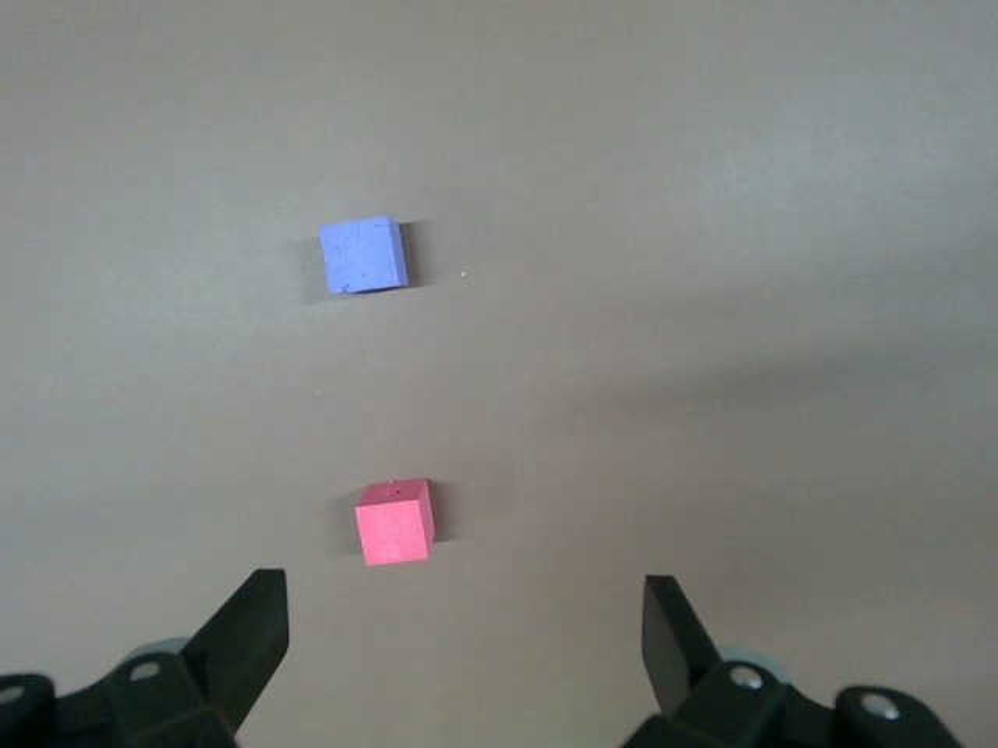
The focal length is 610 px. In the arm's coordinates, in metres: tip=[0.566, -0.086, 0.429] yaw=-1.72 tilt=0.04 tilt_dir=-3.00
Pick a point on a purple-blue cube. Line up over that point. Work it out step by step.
Purple-blue cube: pixel (364, 256)
Where the gripper would land: (489, 389)
Offset right in the image ≈ -0.104 m
Offset up in the image ≈ 0.126 m
Image right, in the arm's axes = (cos(yaw), sin(yaw)) = (cos(-1.72), sin(-1.72)) = (-0.149, -0.989)
Image up, in the arm's axes = (-sin(yaw), cos(yaw)) = (0.989, -0.149)
Move = offset right × image right + offset up × image up = -0.104 × (-0.149, -0.989) + 0.126 × (0.989, -0.149) = (0.140, 0.084) m
New position = tip + move = (0.566, -0.086) + (0.140, 0.084) = (0.706, -0.002) m
Length of the move = √(0.140² + 0.084²) = 0.163 m
Lined up before moving (within 0.02 m)? 0.163 ≥ 0.02, so no
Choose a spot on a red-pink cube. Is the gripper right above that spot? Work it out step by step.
Red-pink cube: pixel (396, 522)
Where the gripper would land: (489, 389)
Offset right in the image ≈ -0.087 m
Offset up in the image ≈ -0.115 m
Image right, in the arm's axes = (cos(yaw), sin(yaw)) = (cos(-1.72), sin(-1.72)) = (-0.149, -0.989)
Image up, in the arm's axes = (-sin(yaw), cos(yaw)) = (0.989, -0.149)
Move = offset right × image right + offset up × image up = -0.087 × (-0.149, -0.989) + (-0.115) × (0.989, -0.149) = (-0.101, 0.103) m
New position = tip + move = (0.566, -0.086) + (-0.101, 0.103) = (0.465, 0.017) m
Length of the move = √((-0.101)² + 0.103²) = 0.144 m
Lined up (within 0.02 m)? 0.144 ≥ 0.02, so no
